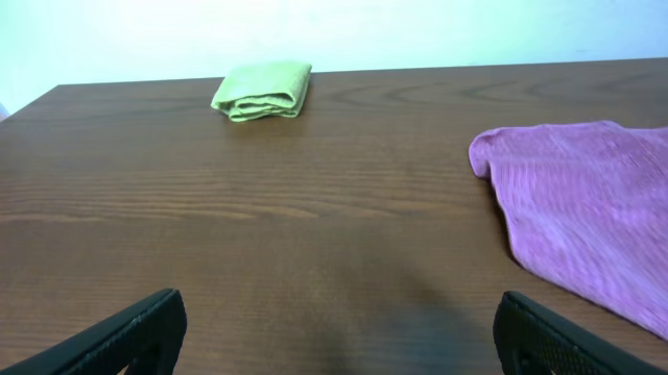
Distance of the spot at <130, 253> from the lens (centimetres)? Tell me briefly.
The camera depth at the spot at <130, 253> is 30.8 centimetres.
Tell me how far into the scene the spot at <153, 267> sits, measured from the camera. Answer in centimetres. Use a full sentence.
The camera is separated from the spot at <153, 267> by 29.5 centimetres.
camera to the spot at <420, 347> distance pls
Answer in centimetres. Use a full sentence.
The z-distance from the camera to the spot at <420, 347> is 22.9 centimetres.
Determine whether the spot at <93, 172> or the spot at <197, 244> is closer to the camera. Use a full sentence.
Looking at the spot at <93, 172> and the spot at <197, 244>, what sits nearer the lens is the spot at <197, 244>.
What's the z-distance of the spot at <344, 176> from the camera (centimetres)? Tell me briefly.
The spot at <344, 176> sits 37.2 centimetres from the camera.
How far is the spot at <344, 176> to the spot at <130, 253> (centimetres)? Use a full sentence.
The spot at <130, 253> lies at a distance from the spot at <344, 176> of about 22.0 centimetres.
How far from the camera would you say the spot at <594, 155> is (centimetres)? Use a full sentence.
The spot at <594, 155> lies at roughly 37.2 centimetres from the camera.
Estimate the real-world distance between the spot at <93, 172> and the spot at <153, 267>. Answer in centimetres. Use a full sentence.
distance from the spot at <93, 172> to the spot at <153, 267> is roughly 19.9 centimetres
